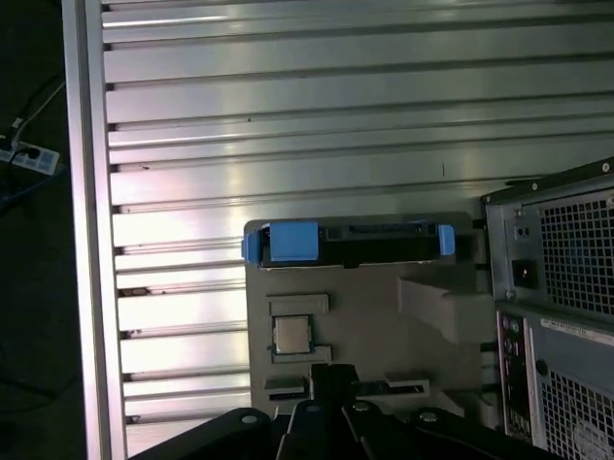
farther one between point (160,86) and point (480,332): Point (160,86).
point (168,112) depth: 14.7 inches.
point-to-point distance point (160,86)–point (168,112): 1.0 inches.
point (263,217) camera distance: 14.6 inches.
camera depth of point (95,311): 14.3 inches.
